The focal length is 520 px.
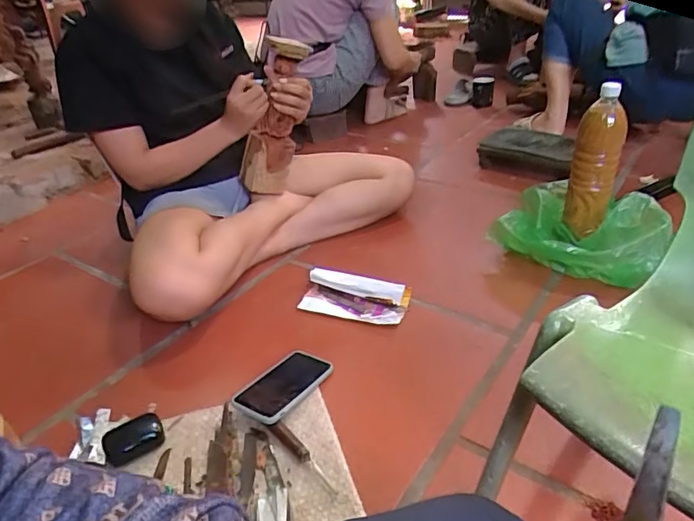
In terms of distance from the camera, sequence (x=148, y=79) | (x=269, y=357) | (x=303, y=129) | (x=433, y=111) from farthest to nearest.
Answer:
(x=433, y=111)
(x=303, y=129)
(x=148, y=79)
(x=269, y=357)

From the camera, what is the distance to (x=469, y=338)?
844 mm

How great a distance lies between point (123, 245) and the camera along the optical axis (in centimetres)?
115.1

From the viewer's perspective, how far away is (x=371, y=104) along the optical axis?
1757 millimetres

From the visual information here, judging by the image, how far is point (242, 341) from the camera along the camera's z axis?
34.86 inches

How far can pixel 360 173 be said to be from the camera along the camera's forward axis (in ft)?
3.83

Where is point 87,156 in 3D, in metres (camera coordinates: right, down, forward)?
(-0.739, -0.297, 1.481)

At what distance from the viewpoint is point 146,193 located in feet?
3.52

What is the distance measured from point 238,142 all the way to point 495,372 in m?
0.66

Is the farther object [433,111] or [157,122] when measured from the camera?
[433,111]

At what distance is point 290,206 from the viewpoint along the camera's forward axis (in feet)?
3.67

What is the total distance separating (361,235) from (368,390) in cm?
42.4

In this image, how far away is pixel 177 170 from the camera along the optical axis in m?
1.06

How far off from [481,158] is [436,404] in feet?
2.42

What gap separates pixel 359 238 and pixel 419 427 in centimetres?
46.1

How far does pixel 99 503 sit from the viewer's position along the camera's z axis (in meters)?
0.23

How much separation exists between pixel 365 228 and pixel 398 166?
0.503ft

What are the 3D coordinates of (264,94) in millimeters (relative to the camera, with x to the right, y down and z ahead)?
(-153, -306, 959)

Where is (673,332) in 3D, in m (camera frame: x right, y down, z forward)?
(0.295, 0.065, 0.471)

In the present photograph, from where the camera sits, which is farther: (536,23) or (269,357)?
(536,23)

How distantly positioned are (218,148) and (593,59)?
981mm

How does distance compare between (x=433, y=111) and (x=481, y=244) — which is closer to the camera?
(x=481, y=244)

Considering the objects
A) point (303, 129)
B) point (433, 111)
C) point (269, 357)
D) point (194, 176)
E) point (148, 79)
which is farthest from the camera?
point (433, 111)
